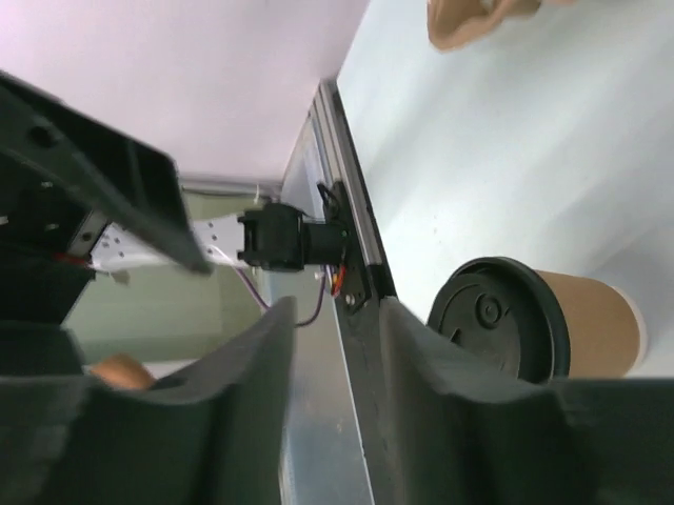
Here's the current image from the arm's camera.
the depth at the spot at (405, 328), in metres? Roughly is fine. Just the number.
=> 0.11
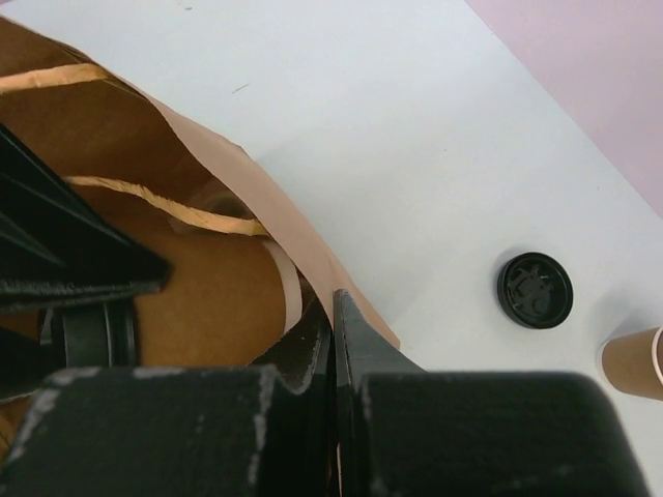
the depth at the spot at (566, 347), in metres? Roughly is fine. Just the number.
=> 0.49
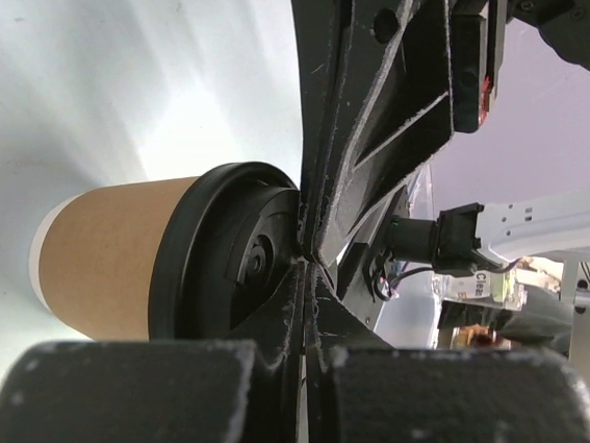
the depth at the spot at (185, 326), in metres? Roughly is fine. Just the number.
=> 0.11
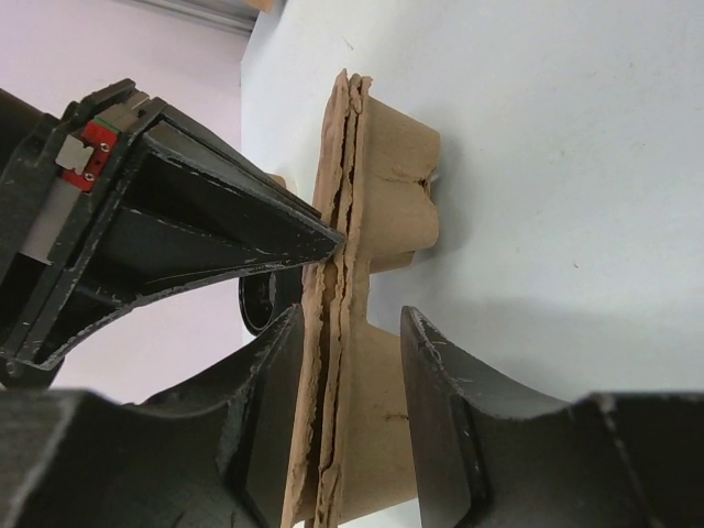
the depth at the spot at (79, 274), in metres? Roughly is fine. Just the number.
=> 0.14
